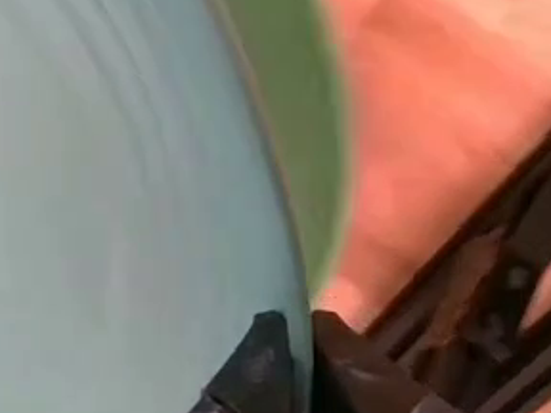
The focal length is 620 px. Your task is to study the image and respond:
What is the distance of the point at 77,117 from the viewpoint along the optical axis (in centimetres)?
12.4

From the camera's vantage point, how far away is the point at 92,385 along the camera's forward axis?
14.6 cm

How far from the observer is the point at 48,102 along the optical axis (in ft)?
0.406

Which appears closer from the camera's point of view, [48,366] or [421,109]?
[48,366]

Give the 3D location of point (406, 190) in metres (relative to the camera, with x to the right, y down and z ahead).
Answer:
(0.054, -0.007, 0.262)

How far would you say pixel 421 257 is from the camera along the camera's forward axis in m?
0.272

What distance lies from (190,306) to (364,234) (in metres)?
0.156

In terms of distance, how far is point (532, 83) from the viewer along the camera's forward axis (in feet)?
0.786

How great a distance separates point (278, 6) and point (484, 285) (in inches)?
5.02

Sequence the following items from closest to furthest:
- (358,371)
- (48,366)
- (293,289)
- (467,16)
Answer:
1. (358,371)
2. (293,289)
3. (48,366)
4. (467,16)

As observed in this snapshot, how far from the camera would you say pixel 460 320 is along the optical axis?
218mm

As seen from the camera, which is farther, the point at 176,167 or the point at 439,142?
the point at 439,142

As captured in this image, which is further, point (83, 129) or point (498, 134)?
point (498, 134)

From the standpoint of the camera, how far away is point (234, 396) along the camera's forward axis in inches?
2.78

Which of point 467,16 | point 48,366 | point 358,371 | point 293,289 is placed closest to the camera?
point 358,371

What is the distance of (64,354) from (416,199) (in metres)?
0.164

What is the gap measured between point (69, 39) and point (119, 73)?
1.2 centimetres

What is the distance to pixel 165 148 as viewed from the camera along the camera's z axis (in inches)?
4.65

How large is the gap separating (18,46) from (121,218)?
1.55 inches

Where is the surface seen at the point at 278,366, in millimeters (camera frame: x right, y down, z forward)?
(0, 21, 80)

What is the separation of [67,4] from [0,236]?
0.057 metres

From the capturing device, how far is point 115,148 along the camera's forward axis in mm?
124

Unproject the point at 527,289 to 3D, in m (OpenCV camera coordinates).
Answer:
(0.087, 0.029, 0.220)
